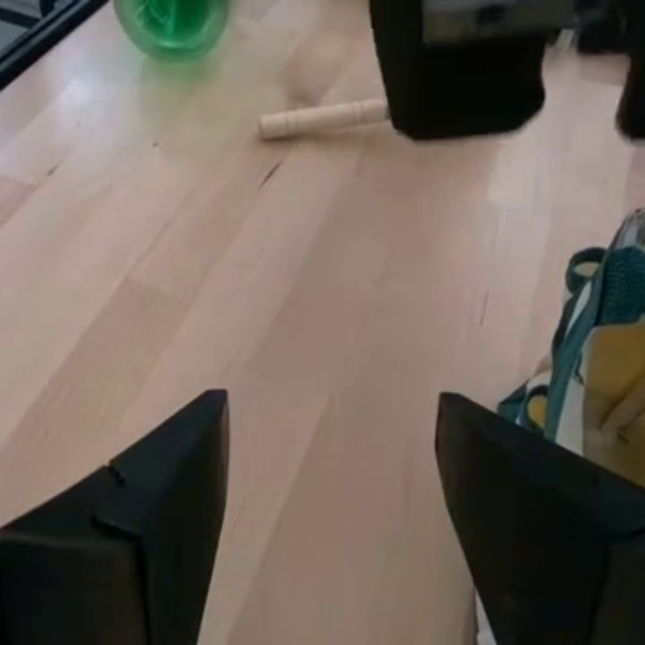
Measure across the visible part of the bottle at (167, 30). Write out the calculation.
Physical size ≈ 7.7 cm
Opposite edges: (124, 30), (223, 30)
Apparent size = 223 - 124 = 99 px
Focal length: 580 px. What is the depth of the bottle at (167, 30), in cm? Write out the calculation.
Depth = focal length * physical size / apparent size = 580 * 7.7 / 99 = 45.1 cm
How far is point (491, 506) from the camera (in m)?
0.082
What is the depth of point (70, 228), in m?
0.373
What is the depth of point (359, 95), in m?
0.469
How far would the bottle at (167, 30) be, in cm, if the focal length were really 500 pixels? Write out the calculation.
Depth = focal length * physical size / apparent size = 500 * 7.7 / 99 = 38.9 cm
